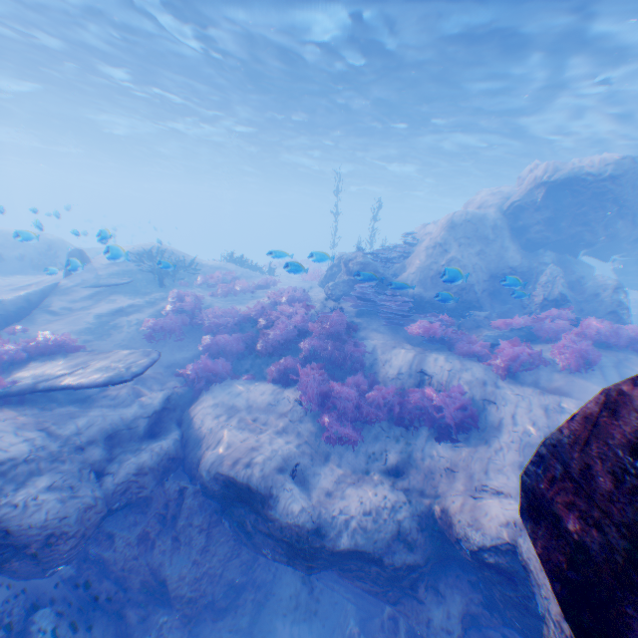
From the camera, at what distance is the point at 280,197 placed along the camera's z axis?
2384 inches

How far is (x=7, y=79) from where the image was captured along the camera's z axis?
21.1 meters

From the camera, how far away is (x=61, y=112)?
86.2 ft

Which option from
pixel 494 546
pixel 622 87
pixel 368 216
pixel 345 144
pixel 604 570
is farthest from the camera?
pixel 368 216

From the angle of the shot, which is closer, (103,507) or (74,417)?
(103,507)

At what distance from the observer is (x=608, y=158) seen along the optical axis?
1185 cm

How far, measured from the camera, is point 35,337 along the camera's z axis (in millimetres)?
10023

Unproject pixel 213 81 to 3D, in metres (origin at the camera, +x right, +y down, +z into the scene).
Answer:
(-6.05, -13.67, 18.34)

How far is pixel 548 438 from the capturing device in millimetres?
2430

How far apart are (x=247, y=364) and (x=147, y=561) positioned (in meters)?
5.65

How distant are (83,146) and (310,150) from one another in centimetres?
2794

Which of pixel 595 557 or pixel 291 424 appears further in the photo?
pixel 291 424

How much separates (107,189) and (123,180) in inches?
928

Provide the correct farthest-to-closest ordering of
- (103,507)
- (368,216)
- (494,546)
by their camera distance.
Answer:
1. (368,216)
2. (103,507)
3. (494,546)

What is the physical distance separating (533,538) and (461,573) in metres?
5.73

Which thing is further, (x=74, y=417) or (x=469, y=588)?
(x=74, y=417)

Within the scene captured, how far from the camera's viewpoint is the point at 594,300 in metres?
12.0

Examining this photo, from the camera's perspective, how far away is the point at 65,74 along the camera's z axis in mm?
19469

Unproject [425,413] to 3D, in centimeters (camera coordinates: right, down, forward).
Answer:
(277, 245, 831)

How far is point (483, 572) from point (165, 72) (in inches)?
978

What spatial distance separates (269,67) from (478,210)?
12.8 m

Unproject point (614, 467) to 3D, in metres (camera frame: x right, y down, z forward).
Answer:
(1.80, 0.90, 1.94)

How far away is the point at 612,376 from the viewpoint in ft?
25.9
